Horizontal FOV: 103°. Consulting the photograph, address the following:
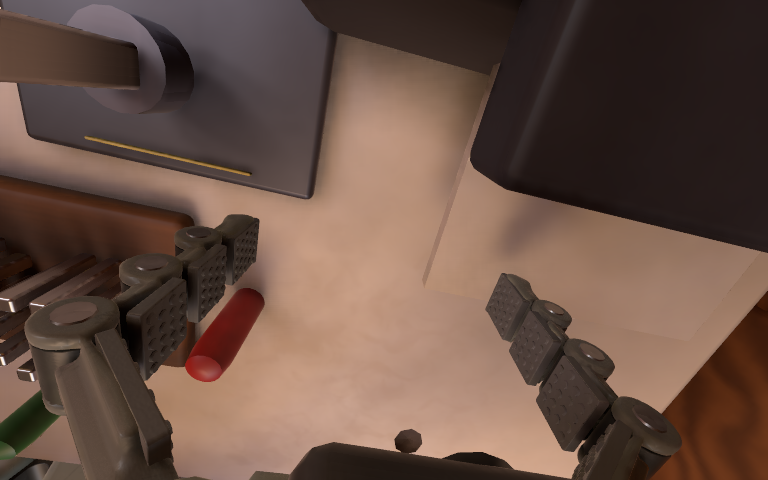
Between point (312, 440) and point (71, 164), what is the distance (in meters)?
0.32

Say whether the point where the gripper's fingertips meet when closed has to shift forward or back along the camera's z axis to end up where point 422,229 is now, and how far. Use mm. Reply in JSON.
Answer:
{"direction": "forward", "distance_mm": 83}

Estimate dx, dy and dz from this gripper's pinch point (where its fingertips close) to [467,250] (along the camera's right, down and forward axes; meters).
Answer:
(0.049, -0.007, 0.024)

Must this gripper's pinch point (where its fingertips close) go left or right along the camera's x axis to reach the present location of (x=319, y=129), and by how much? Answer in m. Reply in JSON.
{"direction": "left", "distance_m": 0.038}

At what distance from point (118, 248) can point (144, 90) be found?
124mm

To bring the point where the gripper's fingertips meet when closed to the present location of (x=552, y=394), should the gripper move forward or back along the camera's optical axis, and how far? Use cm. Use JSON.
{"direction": "back", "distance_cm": 4.7}

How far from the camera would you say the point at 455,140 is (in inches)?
8.15

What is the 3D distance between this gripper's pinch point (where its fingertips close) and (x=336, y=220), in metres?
0.09

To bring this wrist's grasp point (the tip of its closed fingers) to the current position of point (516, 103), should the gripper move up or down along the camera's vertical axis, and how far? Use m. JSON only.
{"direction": "up", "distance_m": 0.042}

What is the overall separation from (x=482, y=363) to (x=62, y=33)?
0.33 meters

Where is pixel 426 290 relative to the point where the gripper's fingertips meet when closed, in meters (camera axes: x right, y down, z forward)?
(0.037, 0.029, 0.105)

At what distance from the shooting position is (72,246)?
0.21 m

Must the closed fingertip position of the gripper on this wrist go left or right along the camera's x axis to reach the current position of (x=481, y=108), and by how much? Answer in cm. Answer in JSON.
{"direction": "right", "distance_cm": 4.9}

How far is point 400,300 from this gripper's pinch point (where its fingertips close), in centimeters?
11.6

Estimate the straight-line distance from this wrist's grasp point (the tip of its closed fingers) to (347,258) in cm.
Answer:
9.6

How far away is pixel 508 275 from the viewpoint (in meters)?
0.15

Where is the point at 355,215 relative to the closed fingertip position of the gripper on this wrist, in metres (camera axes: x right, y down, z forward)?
(-0.019, -0.031, 0.078)

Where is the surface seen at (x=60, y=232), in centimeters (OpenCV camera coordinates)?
(-21.9, -0.5, 20.9)

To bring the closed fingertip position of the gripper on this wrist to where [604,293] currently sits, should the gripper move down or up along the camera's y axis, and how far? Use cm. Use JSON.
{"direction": "down", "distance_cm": 1.9}

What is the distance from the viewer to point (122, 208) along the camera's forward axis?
20.7 cm
